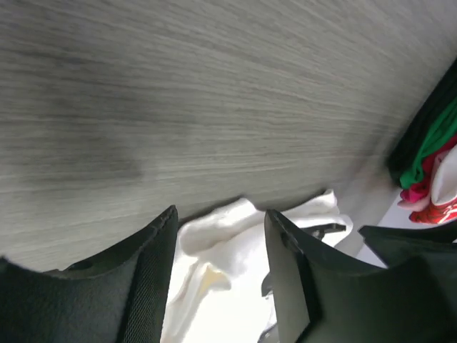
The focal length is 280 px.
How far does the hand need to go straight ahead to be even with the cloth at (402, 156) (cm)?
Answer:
20.6 centimetres
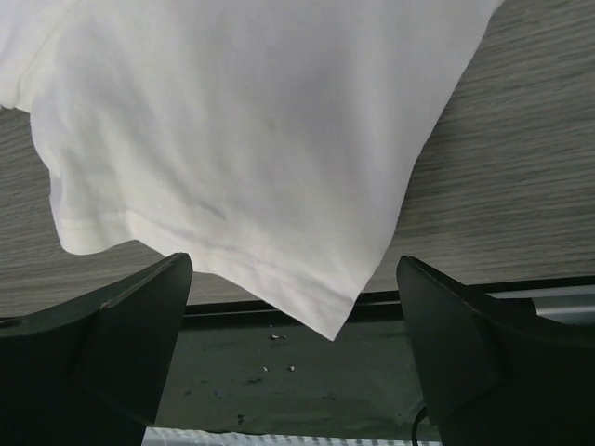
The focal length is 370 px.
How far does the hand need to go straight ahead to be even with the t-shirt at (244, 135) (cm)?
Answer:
4.5 centimetres
